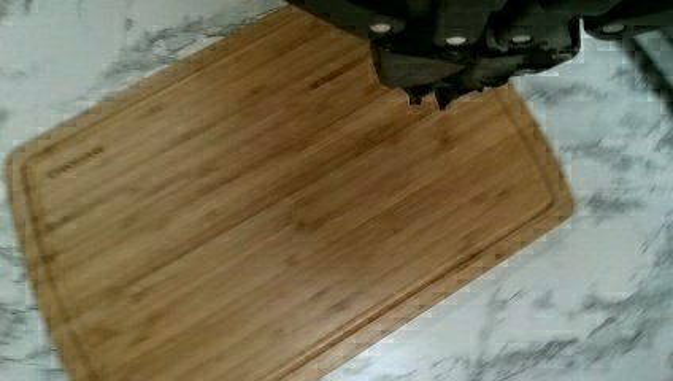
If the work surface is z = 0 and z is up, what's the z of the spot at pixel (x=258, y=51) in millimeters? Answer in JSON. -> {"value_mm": 17}
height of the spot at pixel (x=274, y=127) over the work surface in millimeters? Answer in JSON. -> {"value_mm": 16}
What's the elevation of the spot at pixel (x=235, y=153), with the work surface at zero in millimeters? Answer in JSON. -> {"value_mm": 15}
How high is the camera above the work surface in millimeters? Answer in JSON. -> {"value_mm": 405}
